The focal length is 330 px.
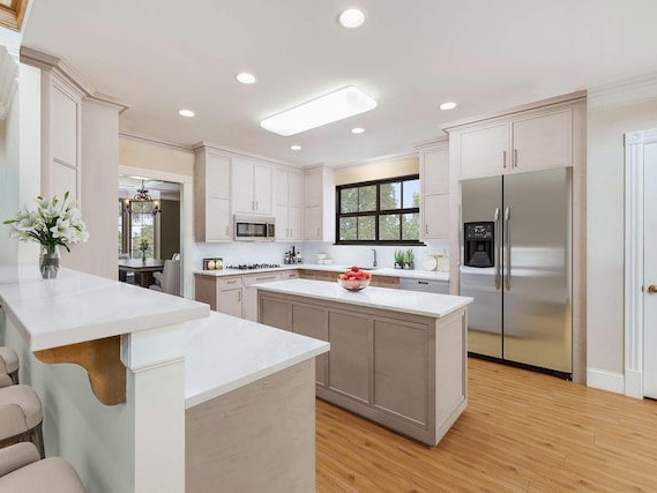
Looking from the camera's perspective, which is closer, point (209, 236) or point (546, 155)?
point (546, 155)

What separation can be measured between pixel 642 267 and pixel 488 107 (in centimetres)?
191

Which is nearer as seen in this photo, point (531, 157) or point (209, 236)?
point (531, 157)

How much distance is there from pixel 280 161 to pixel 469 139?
9.63 ft

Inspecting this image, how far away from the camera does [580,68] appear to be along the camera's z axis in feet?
8.33

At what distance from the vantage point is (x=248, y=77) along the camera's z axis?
259cm

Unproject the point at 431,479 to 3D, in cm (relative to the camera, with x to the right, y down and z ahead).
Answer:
(56, 127, 181)

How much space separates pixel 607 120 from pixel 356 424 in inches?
130

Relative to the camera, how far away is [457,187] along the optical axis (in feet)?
12.3

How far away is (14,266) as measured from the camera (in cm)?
197

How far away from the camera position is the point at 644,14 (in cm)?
195

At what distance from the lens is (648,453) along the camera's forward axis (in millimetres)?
2065

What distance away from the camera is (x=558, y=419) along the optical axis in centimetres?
243

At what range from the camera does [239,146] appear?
457 cm

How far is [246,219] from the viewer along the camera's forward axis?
4.92 metres

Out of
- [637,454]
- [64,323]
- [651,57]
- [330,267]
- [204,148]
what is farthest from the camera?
[330,267]

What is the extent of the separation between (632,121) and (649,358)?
1975 millimetres

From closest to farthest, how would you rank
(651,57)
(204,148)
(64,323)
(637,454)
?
(64,323), (637,454), (651,57), (204,148)

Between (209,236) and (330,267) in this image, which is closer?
(209,236)

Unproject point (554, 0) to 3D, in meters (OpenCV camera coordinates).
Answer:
(1.20, -1.31, 1.78)

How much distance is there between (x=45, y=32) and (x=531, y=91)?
3.65m

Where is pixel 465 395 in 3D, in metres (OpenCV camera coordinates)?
(1.05, 1.14, 2.54)

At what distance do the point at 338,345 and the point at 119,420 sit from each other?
189cm
